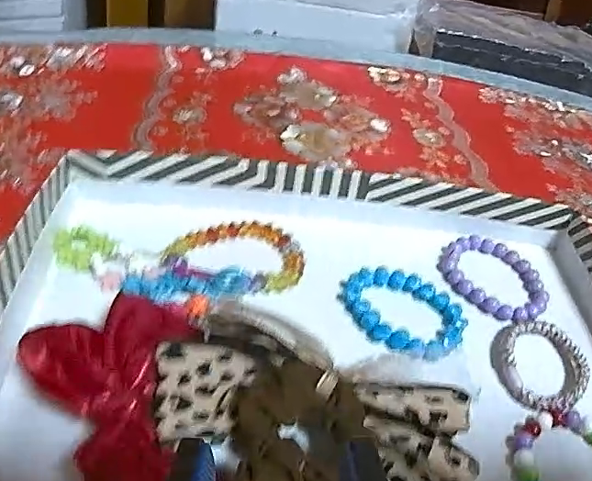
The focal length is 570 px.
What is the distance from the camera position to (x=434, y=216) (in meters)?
0.350

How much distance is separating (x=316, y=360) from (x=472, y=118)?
0.381 metres

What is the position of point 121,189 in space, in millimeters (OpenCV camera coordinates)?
(-105, -32, 329)

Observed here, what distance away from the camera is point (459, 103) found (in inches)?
21.58

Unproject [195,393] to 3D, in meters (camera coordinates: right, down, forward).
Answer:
(-0.041, 0.061, 0.220)

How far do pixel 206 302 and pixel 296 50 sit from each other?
0.396m

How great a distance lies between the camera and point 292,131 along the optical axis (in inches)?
17.48

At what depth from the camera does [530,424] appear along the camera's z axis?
0.242 m

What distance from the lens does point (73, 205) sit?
1.058ft

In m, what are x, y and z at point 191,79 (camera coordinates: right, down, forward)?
(-0.095, -0.151, 0.504)

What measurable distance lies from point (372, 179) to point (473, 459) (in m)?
0.177

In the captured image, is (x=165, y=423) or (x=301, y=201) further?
(x=301, y=201)

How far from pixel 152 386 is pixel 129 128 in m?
0.259

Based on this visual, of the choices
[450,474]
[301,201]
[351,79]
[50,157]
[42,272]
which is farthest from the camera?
[351,79]

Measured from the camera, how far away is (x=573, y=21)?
107.3 centimetres

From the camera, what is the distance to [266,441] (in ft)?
0.657

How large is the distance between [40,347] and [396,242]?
0.706ft

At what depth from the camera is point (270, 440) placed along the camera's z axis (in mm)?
200

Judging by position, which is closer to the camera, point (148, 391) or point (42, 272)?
point (148, 391)

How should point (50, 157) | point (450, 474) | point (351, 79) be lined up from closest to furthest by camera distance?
point (450, 474), point (50, 157), point (351, 79)

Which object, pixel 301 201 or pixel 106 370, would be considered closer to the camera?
pixel 106 370

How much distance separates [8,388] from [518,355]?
25.6cm

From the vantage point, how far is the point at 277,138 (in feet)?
1.421
